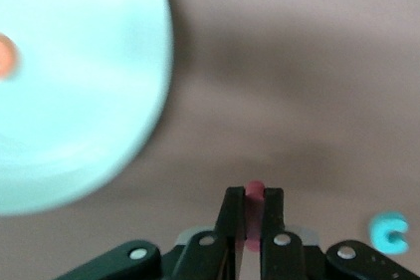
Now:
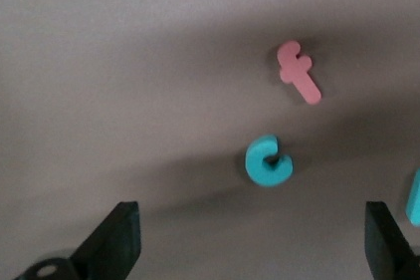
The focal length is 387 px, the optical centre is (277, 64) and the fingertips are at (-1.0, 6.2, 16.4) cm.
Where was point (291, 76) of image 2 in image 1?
out of view
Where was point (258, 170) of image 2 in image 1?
[379, 236]
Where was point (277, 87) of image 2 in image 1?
out of view
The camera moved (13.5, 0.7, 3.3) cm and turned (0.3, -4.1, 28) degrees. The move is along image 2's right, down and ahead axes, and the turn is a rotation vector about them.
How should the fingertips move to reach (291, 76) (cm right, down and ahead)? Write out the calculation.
Same point in image 1: out of view, so can't triangulate
Estimated depth ≈ 18.8 cm
Right of the camera = (x − centre x) × depth / focal length = (291 − 277) × 18.8 / 387 = 0.7 cm
Down from the camera = (y − centre y) × depth / focal length = (76 − 64) × 18.8 / 387 = 0.6 cm
Offset = (right, down, depth) − fingertips = (0.7, 0.6, 18.8) − (-1.0, 6.2, 16.4) = (1.7, -5.6, 2.4) cm
Between the fingers? no
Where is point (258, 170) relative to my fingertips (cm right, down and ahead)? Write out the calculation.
Same point in image 1: (379, 236)
Lens distortion: small
With the camera's turn undone = (379, 236) rotated by (-0.3, 4.1, -28) degrees = (481, 166)
Parallax in x = 481 − 258 = 223 px
Pixels from centre = 481 − 277 = 204 px
Depth = (focal length × move right − pixels from centre × move ahead) / parallax = (387 × 13.5 − 204 × 3.3) / 223 = (5224.5 − 673.2) / 223 = 4551.3 / 223 = 20.4 cm
Right of the camera = (x − centre x) × depth / focal length = (258 − 277) × 20.4 / 387 = -1.0 cm
Down from the camera = (y − centre y) × depth / focal length = (170 − 64) × 20.4 / 387 = 5.6 cm
Offset = (right, down, depth) − fingertips = (-1.0, 5.6, 20.4) − (-1.0, 6.2, 16.4) = (0.0, -0.6, 4.0) cm
Between the fingers? no
